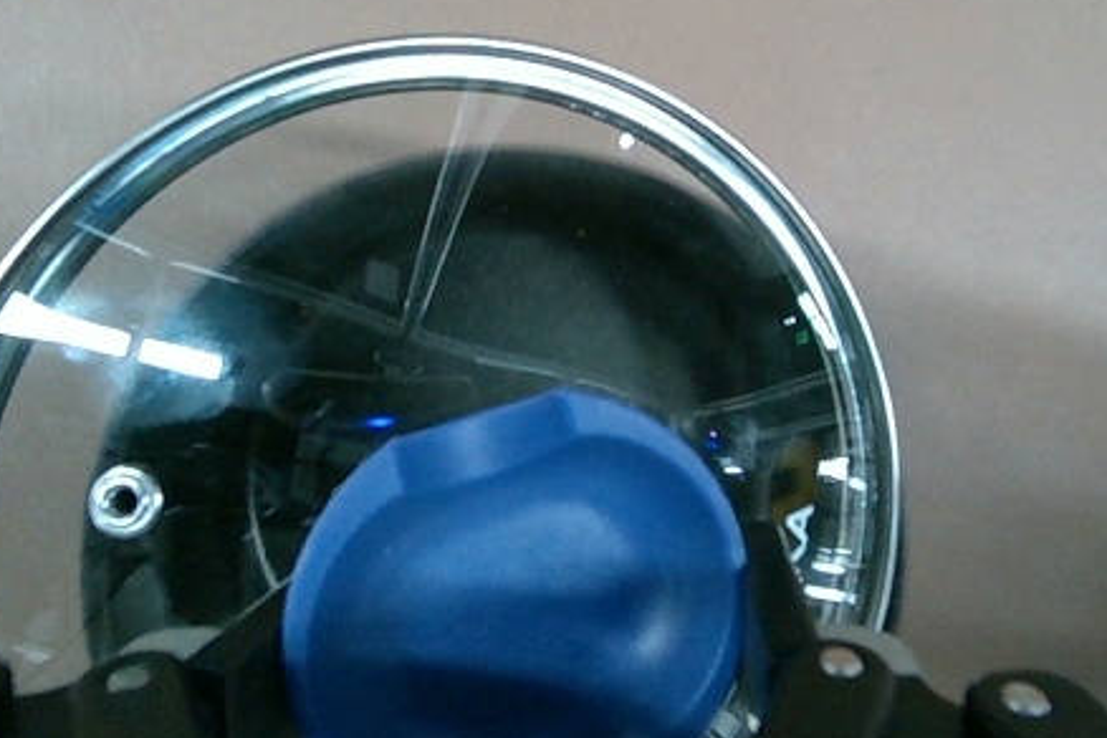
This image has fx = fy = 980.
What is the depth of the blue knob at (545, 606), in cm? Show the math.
Physical size ≈ 6.0 cm
Opposite edges: (288, 686), (744, 545)
Apparent size = √((744 - 288)² + (686 - 545)²) = 477 px
Depth = focal length × physical size / apparent size = 980 × 6.0 / 477 = 12.3 cm
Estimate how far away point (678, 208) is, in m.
0.213
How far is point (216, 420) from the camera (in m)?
0.189
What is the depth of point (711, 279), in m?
0.216
